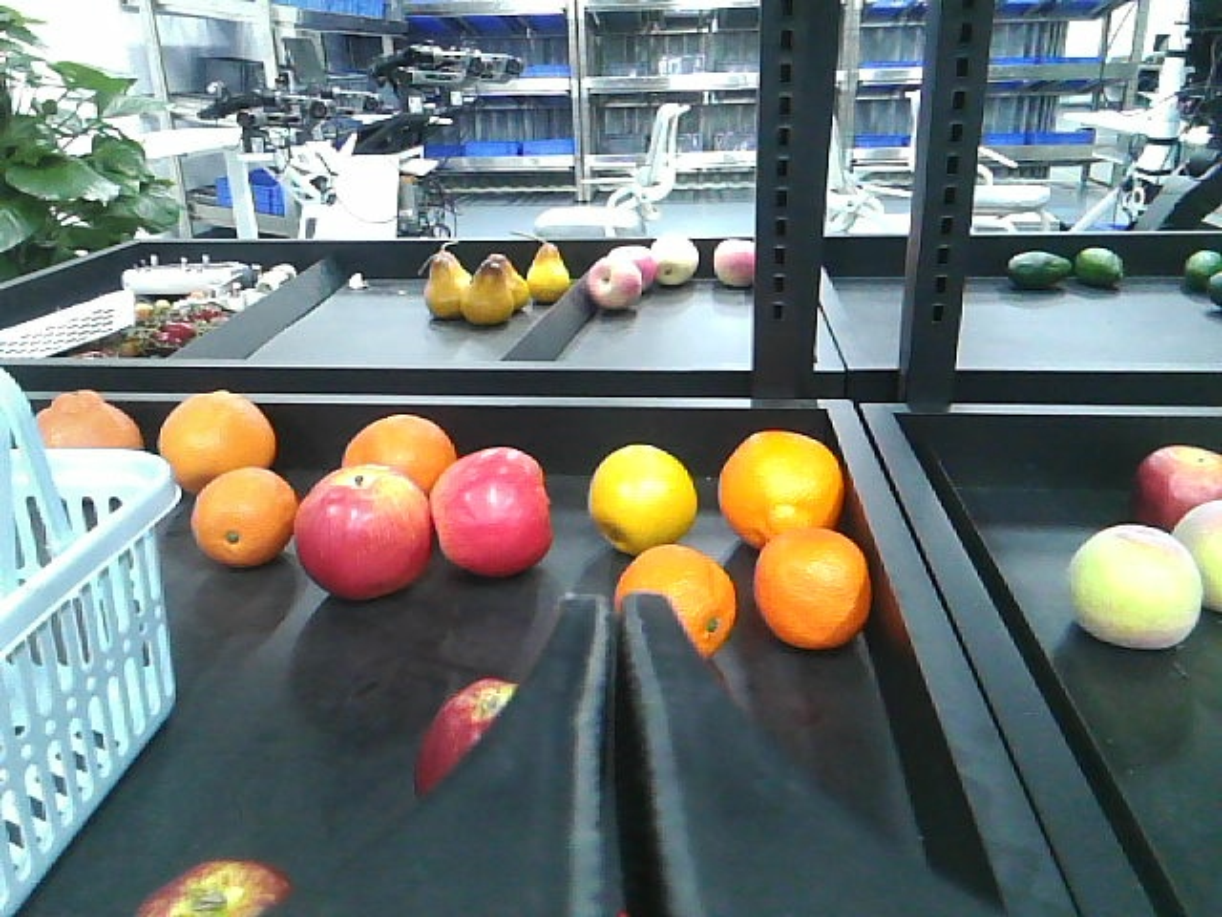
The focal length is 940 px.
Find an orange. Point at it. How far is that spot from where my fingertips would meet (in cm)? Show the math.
Where the fingertips would meet: pixel (608, 666), depth ≈ 12.0 cm
Orange: pixel (676, 572), depth ≈ 57.2 cm
Ahead = object depth − fingertip depth = 57.2 − 12.0 = 45.2 cm
Right of the fingertips ≈ 4.2 cm
Down from the fingertips ≈ 5.5 cm
Distance = √(ahead² + right² + down²) = √(45.2² + 4.2² + 5.5²) = 45.7 cm
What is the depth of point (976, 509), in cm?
78.2
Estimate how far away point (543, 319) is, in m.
1.21
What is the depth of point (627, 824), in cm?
10.2
